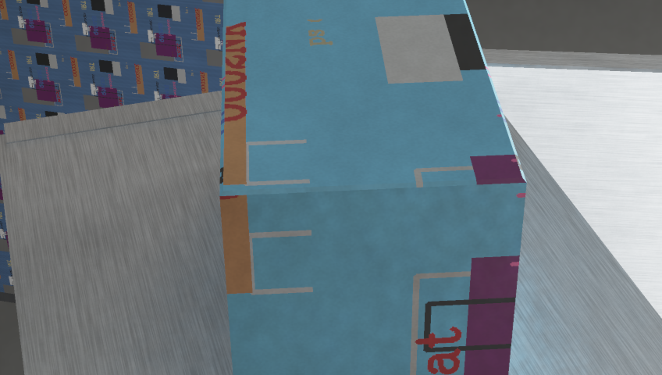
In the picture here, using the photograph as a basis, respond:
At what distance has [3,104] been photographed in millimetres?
988

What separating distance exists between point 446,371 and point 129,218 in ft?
0.532

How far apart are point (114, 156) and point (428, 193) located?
0.213 m

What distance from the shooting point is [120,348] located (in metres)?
0.369

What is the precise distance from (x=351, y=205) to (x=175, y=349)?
0.121 metres

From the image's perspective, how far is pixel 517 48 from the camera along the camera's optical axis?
178.5 cm

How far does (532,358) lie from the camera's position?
36.3 cm

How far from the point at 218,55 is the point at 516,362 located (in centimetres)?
58.8

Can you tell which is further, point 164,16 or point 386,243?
point 164,16

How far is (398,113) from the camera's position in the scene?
0.947ft

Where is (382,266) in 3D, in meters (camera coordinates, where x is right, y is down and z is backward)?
(0.011, 0.018, -0.277)

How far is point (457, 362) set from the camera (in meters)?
0.295

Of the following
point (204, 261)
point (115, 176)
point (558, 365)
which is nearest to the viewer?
point (558, 365)

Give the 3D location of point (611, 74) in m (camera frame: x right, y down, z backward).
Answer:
(0.114, -0.046, -0.505)

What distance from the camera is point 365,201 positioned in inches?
10.50

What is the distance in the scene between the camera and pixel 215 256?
0.405 metres

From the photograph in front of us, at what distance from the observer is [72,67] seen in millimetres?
951

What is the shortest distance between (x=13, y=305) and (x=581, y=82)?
943mm

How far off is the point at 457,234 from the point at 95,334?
14.5 cm

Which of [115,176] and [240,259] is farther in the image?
[115,176]

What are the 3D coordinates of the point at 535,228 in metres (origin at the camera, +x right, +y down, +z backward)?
(0.068, 0.014, -0.415)

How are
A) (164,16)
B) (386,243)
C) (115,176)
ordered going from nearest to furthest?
1. (386,243)
2. (115,176)
3. (164,16)

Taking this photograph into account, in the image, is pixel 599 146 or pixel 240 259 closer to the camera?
pixel 240 259
